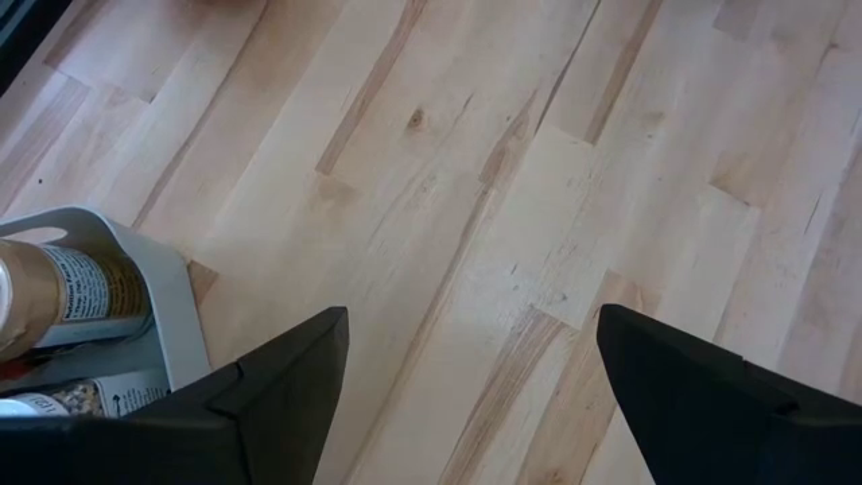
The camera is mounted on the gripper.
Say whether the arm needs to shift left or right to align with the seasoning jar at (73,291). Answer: Left for the seasoning jar at (73,291).
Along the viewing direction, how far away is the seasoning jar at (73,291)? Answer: The camera is 0.217 m from the seasoning jar at (73,291).
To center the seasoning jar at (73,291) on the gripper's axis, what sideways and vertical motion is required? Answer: To line the gripper up with the seasoning jar at (73,291) in its own frame, it should move 0.192 m left and 0.040 m down.
